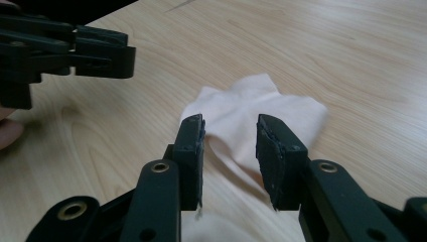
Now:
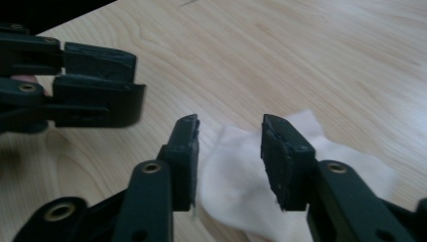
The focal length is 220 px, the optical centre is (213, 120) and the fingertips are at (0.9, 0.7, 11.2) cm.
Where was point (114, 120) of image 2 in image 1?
[114, 71]
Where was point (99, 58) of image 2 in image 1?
[101, 35]
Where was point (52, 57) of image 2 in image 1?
[67, 36]
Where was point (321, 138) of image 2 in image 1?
[275, 93]
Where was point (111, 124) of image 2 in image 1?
[112, 74]
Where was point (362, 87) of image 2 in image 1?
[309, 57]
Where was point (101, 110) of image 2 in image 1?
[106, 60]
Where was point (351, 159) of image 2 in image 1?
[292, 100]
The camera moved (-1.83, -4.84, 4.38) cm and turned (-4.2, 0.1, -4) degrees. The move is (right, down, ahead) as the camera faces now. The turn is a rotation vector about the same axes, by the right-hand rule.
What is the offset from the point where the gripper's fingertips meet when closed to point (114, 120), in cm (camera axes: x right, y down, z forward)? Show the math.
Same point in image 1: (114, 71)
Lens distortion: small
With the camera's turn undone = (114, 71) rotated by (4.2, -0.1, 4) degrees = (116, 47)
Disparity in y = 47 - 120 = -73 px
Pixels from centre = 47 - 120 = -73 px
Depth = (focal length · move down - pixels from centre · move ahead) / disparity = (220 · (-4.84) - (-73) · 4.38) / (-73) = (-1064.8 - (-319.74)) / (-73) = -745.06 / (-73) = 10.2 cm
Right of the camera = (x - centre x) · depth / focal length = (114 - 213) · 10.2 / 220 = -4.6 cm
Down from the camera = (y - centre y) · depth / focal length = (120 - 120) · 10.2 / 220 = 0.0 cm
From the fingertips = (right, down, depth) - fingertips = (-4.6, 0.0, 10.2) - (0.9, 0.7, 11.2) = (-5.5, -0.7, -1.0) cm
Between the fingers? no
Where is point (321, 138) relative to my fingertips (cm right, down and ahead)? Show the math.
Same point in image 1: (275, 93)
Lens distortion: small
With the camera's turn undone = (275, 93) rotated by (4.2, -0.1, 4) degrees = (278, 81)
Disparity in y = 81 - 138 = -57 px
Pixels from centre = 81 - 120 = -39 px
Depth = (focal length · move down - pixels from centre · move ahead) / disparity = (220 · (-4.84) - (-39) · 4.38) / (-57) = (-1064.8 - (-170.82)) / (-57) = -893.98 / (-57) = 15.7 cm
Right of the camera = (x - centre x) · depth / focal length = (321 - 213) · 15.7 / 220 = 7.7 cm
Down from the camera = (y - centre y) · depth / focal length = (138 - 120) · 15.7 / 220 = 1.3 cm
From the fingertips = (right, down, depth) - fingertips = (7.7, 1.3, 15.7) - (0.9, 0.7, 11.2) = (6.8, 0.6, 4.5) cm
Between the fingers? no
